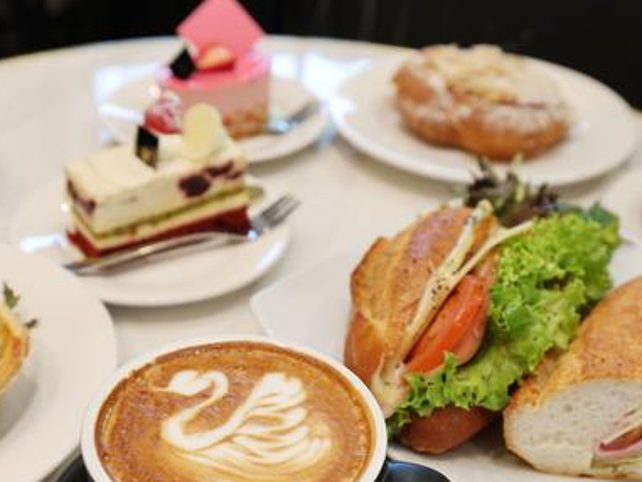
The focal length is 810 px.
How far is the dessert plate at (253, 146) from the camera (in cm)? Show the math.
Edge pixels: (100, 119), (328, 121)
Actual span ≈ 17.0 cm
Span in the image = √((328 - 100)² + (121 - 119)²) = 228 px
Distance = focal length · actual span / span in the image = 810 · 17.0 / 228 = 60.4 cm
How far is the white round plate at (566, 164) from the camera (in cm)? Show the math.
Edge pixels: (330, 114), (640, 128)
Actual span ≈ 23.1 cm
Span in the image = √((640 - 330)² + (128 - 114)²) = 310 px
Distance = focal length · actual span / span in the image = 810 · 23.1 / 310 = 60.4 cm
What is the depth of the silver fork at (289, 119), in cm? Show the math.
Edge pixels: (265, 130), (319, 107)
Actual span ≈ 4.4 cm
Span in the image = √((319 - 265)² + (130 - 107)²) = 59 px
Distance = focal length · actual span / span in the image = 810 · 4.4 / 59 = 60.4 cm
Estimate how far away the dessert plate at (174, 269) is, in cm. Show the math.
Edge pixels: (11, 238), (291, 238)
Actual span ≈ 16.1 cm
Span in the image = 291 - 11 = 280 px
Distance = focal length · actual span / span in the image = 810 · 16.1 / 280 = 46.6 cm
